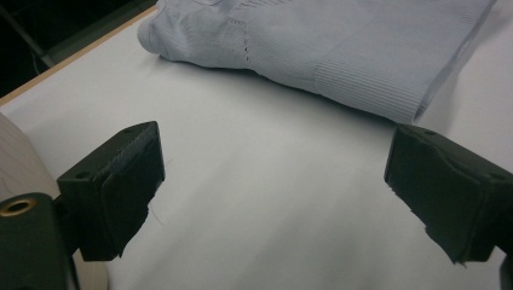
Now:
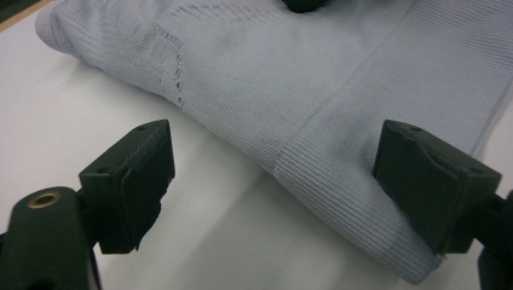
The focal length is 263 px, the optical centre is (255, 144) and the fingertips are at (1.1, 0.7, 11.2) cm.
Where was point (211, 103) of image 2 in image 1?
[270, 52]
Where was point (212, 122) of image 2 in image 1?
[271, 64]
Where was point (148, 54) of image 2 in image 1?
[222, 37]
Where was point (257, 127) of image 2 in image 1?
[301, 57]
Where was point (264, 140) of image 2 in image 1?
[305, 63]
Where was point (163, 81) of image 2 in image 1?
[235, 50]
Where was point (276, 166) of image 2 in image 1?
[315, 77]
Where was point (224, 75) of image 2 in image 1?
[277, 34]
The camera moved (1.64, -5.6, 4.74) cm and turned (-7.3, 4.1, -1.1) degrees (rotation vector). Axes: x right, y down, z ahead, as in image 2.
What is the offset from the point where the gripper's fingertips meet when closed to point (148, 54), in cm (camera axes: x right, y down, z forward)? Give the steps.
In image 1: (222, 37)
Lens distortion: small
Corrected for the turn = (222, 37) rotated by (7.3, -4.1, 1.1) degrees = (202, -7)
Disparity in y = -7 − 54 = -61 px
Pixels from centre = -7 − 144 = -151 px
Depth = (focal length × move down − pixels from centre × move ahead) / disparity = (263 × (-5.6) − (-151) × 4.74) / (-61) = (-1472.8 − (-715.74)) / (-61) = -757.06 / (-61) = 12.4 cm
Right of the camera = (x − centre x) × depth / focal length = (148 − 255) × 12.4 / 263 = -5.0 cm
Down from the camera = (y − centre y) × depth / focal length = (54 − 144) × 12.4 / 263 = -4.2 cm
From the fingertips = (right, down, depth) − fingertips = (-5.0, -4.2, 12.4) − (1.1, 0.7, 11.2) = (-6.1, -4.9, 1.2) cm
Between the fingers? no
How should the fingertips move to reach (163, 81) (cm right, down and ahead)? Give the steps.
In image 1: (235, 50)
Lens distortion: small
Corrected for the turn = (235, 50) rotated by (7.3, -4.1, 1.1) degrees = (216, 9)
Disparity in y = 9 − 81 = -72 px
Pixels from centre = 9 − 144 = -135 px
Depth = (focal length × move down − pixels from centre × move ahead) / disparity = (263 × (-5.6) − (-135) × 4.74) / (-72) = (-1472.8 − (-639.9)) / (-72) = -832.9 / (-72) = 11.6 cm
Right of the camera = (x − centre x) × depth / focal length = (163 − 255) × 11.6 / 263 = -4.1 cm
Down from the camera = (y − centre y) × depth / focal length = (81 − 144) × 11.6 / 263 = -2.8 cm
From the fingertips = (right, down, depth) − fingertips = (-4.1, -2.8, 11.6) − (1.1, 0.7, 11.2) = (-5.2, -3.5, 0.4) cm
Between the fingers? no
